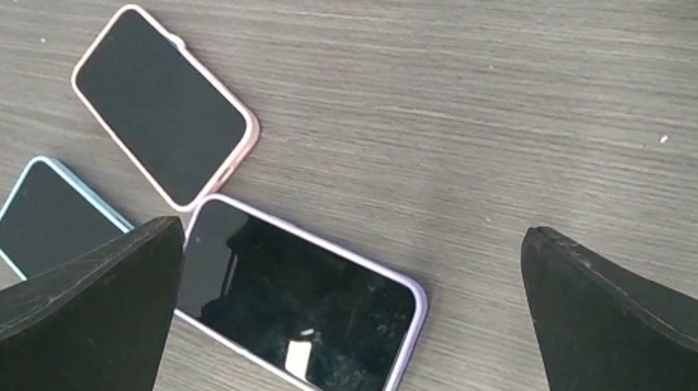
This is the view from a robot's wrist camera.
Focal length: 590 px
Q1. Would a line sliding down from the top of the photo reach the pink-rimmed phone at pixel [162, 104] before the blue-rimmed phone at pixel [53, 218]?
A1. Yes.

Q2. After mirroring the image horizontally, which of the two has the larger x coordinate, the pink-rimmed phone at pixel [162, 104] or the blue-rimmed phone at pixel [53, 218]?
A2. The blue-rimmed phone.

Q3. Starting at the blue-rimmed phone at pixel [53, 218] and applying the offset to the pink-rimmed phone at pixel [162, 104] twice, on which side of the pink-rimmed phone at pixel [162, 104] do you land, right or left?
A3. Right.

